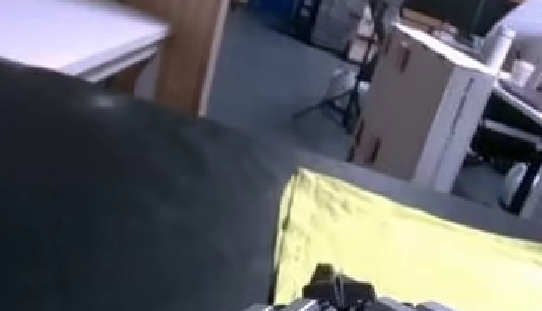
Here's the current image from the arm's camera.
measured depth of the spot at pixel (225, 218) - 43 centimeters
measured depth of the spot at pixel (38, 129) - 48 centimeters
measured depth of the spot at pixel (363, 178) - 60 centimeters
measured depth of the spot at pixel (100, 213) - 38 centimeters
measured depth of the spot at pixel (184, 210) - 42 centimeters
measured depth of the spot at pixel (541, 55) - 235 centimeters
